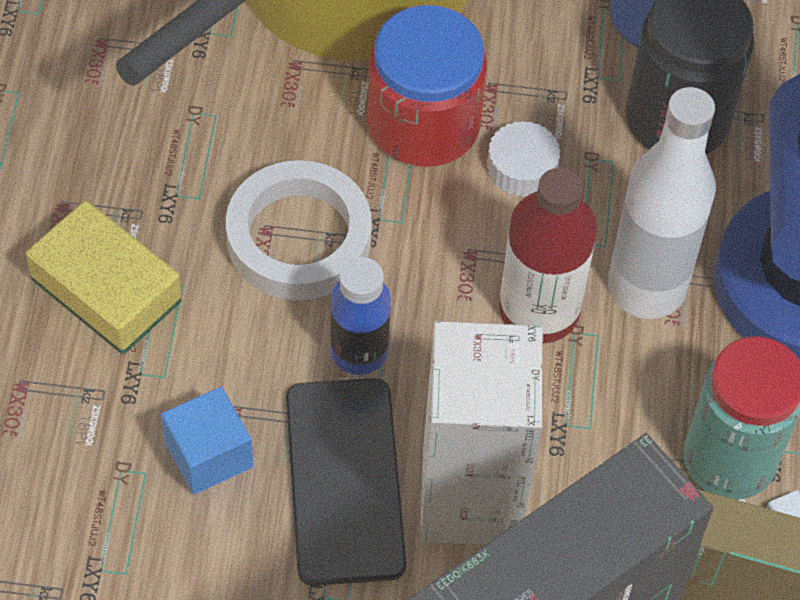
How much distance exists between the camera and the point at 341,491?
5.114ft

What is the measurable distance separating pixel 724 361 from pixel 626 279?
15.3 centimetres

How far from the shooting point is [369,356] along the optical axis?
1593 millimetres

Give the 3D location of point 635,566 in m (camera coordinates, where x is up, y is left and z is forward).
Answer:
(-0.147, -0.129, 1.221)

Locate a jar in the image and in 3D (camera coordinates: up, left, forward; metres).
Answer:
(744, 418), at (-0.078, -0.228, 1.469)

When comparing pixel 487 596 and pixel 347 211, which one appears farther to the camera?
pixel 347 211

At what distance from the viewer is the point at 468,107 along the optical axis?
5.422 ft

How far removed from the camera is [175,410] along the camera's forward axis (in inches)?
60.75

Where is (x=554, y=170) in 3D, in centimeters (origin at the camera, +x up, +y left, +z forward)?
(8.8, -10.5, 151.0)

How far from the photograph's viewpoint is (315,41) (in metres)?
1.741

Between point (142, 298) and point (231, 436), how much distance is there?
13.3 centimetres

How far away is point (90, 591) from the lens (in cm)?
152.4

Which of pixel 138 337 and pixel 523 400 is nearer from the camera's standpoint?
pixel 523 400

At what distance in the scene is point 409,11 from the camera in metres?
1.657

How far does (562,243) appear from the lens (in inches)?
60.04

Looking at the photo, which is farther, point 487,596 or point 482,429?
point 482,429

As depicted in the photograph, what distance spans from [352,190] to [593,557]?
521 millimetres

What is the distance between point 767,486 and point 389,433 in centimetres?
27.2
